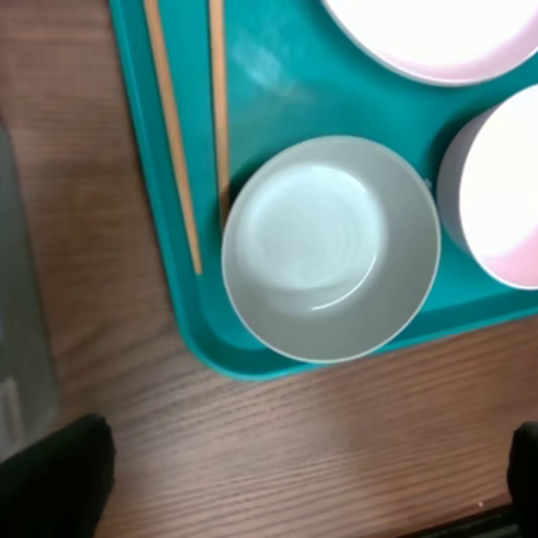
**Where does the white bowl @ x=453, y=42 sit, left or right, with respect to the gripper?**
Right.

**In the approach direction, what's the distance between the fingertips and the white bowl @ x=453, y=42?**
Around 0.251m.

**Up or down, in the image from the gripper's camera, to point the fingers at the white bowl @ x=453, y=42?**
Up.

